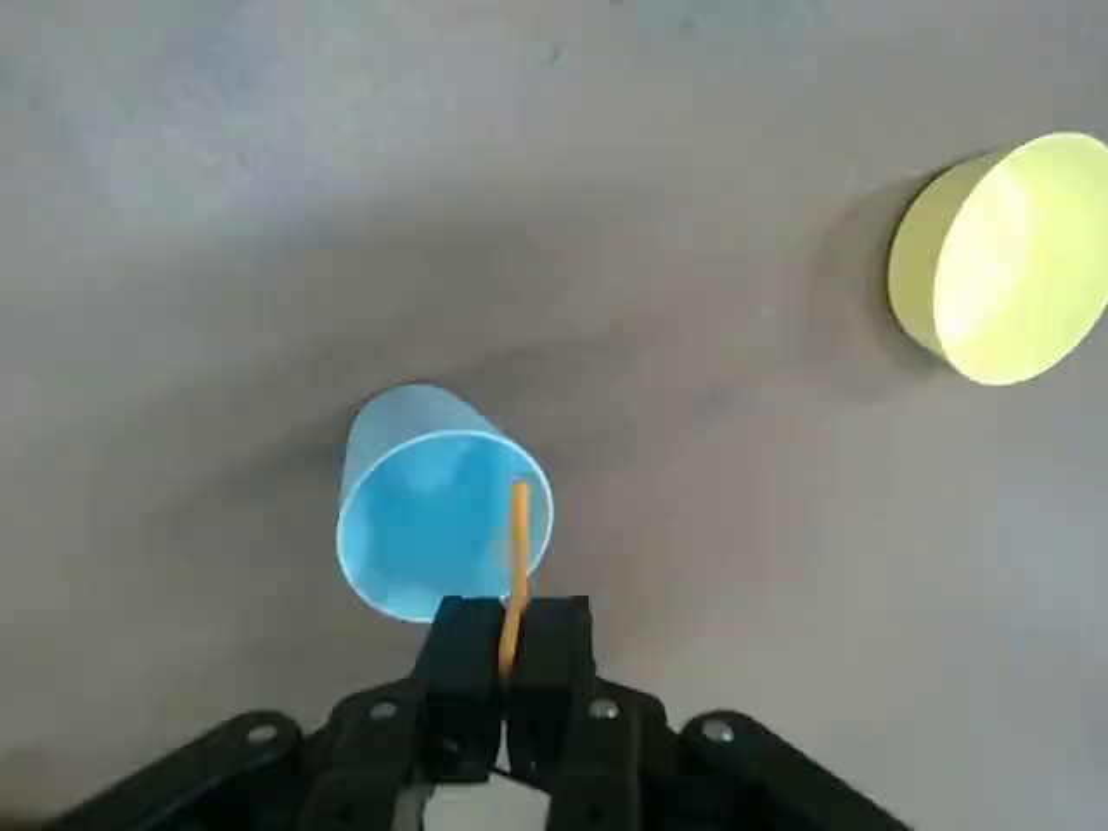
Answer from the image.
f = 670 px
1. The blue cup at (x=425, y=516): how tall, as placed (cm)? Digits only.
8.6
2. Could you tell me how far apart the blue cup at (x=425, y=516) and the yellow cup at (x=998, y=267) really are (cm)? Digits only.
33.4
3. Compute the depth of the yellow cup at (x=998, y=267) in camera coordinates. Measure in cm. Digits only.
36.6
